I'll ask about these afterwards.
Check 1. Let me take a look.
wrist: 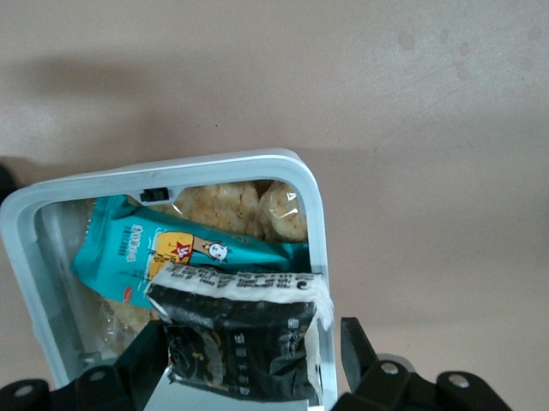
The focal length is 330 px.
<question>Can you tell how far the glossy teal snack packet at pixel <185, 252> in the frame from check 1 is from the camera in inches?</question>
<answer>around 6.4 inches</answer>
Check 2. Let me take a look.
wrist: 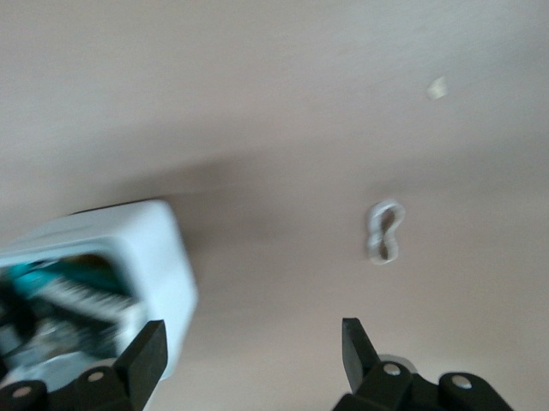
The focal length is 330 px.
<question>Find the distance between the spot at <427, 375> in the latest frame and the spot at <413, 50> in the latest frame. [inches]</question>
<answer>around 16.1 inches</answer>
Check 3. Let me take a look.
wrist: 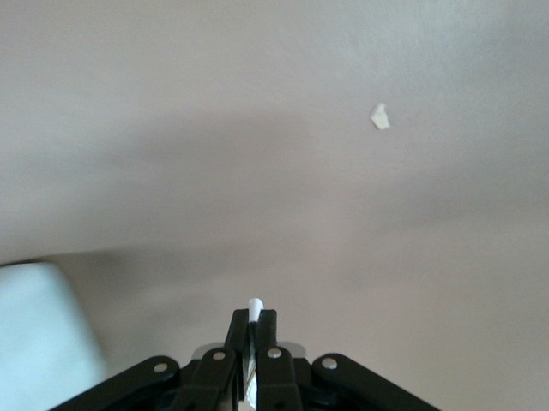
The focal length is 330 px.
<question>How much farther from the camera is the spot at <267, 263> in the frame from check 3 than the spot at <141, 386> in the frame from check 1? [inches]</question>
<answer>6.7 inches</answer>
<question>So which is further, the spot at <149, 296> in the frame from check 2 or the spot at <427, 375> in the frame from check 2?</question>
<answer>the spot at <427, 375> in the frame from check 2</answer>
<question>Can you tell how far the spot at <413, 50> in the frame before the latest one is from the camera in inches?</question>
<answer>around 12.3 inches</answer>
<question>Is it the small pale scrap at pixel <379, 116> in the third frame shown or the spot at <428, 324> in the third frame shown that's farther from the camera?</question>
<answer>the spot at <428, 324> in the third frame shown</answer>
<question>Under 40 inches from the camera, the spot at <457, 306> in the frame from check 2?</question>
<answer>yes</answer>
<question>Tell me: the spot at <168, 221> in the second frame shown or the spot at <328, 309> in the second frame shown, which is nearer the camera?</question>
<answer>the spot at <168, 221> in the second frame shown</answer>
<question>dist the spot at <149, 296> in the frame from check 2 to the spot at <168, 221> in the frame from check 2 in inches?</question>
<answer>around 4.0 inches</answer>
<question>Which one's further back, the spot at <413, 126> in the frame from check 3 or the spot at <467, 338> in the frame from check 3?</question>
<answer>the spot at <467, 338> in the frame from check 3</answer>
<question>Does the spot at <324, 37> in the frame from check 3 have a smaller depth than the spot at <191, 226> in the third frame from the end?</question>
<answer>no</answer>
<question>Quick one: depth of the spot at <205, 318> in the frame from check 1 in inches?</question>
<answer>around 5.2 inches</answer>
